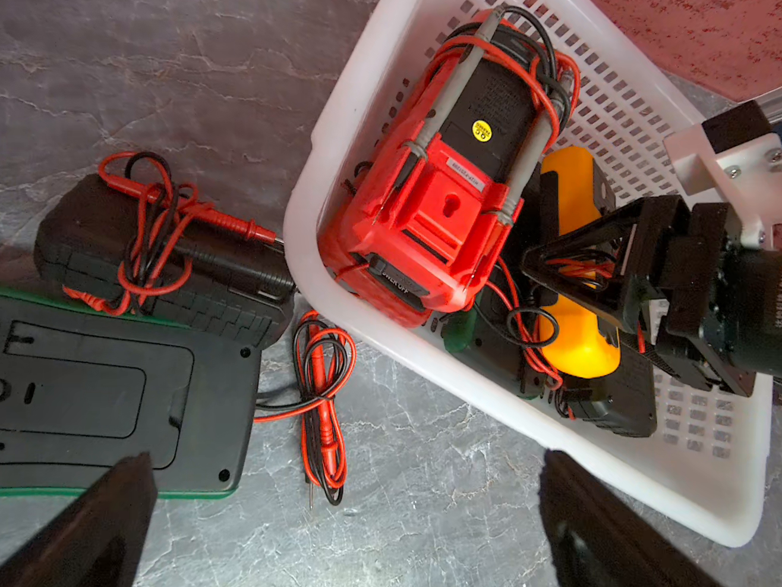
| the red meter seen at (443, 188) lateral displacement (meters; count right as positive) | 0.051 |
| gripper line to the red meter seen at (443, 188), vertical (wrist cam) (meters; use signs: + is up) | 0.020 |
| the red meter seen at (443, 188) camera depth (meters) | 0.205 |
